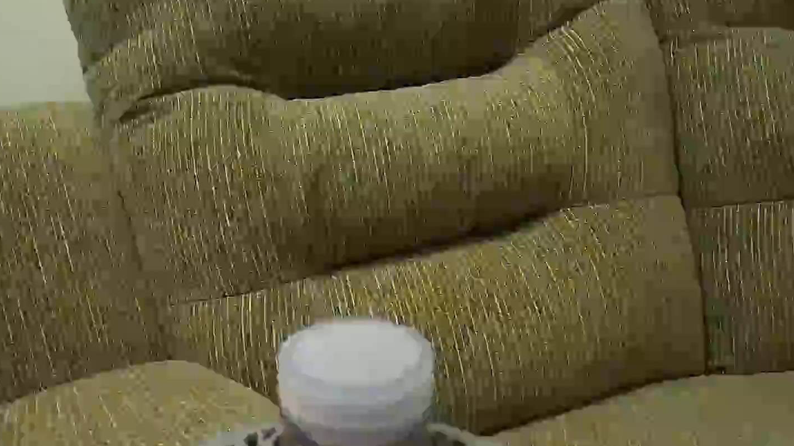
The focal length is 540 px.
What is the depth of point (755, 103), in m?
0.570
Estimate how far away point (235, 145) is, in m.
0.550
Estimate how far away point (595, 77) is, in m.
0.605
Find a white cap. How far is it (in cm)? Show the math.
Pixel: (356, 378)
Endpoints: (278, 385), (433, 385)
Apparent size = 433 - 278 = 155 px
Actual size ≈ 2.6 cm
Distance from the camera = focal length · actual size / apparent size = 540 · 2.6 / 155 = 9.1 cm
